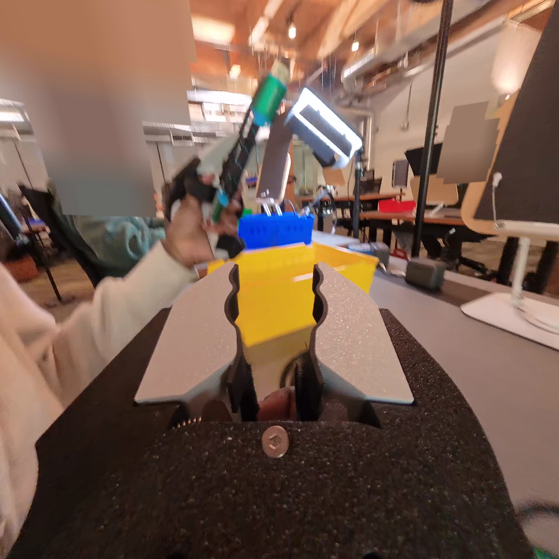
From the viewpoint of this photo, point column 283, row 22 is 3.684 m away.
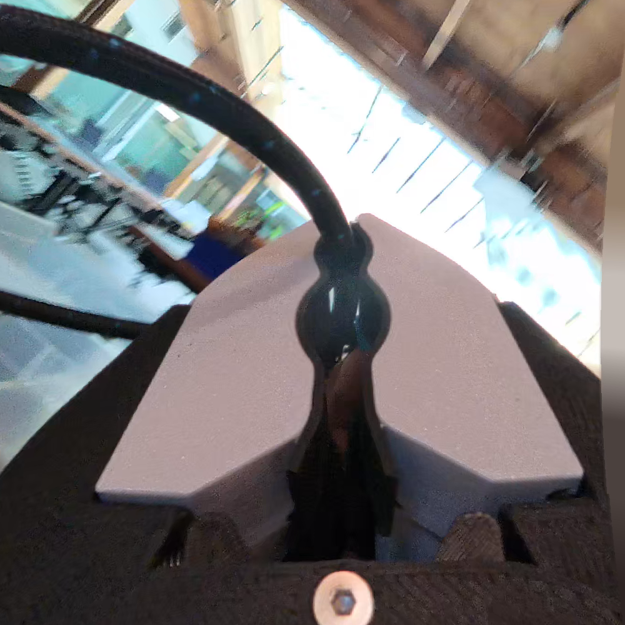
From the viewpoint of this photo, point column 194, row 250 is 1.890 m away.
